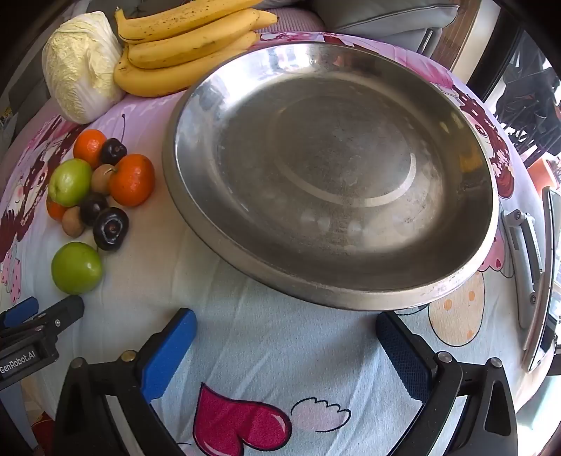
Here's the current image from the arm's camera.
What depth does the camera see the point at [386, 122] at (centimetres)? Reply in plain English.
Maybe 14.2 cm.

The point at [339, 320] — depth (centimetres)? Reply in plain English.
Roughly 9.9 cm.

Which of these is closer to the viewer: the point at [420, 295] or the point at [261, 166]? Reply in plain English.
the point at [420, 295]

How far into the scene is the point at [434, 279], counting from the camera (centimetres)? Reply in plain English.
It's 7.9 cm away.

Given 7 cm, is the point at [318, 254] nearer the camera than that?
no

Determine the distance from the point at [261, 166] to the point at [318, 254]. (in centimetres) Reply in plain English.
Close to 6.6 cm.

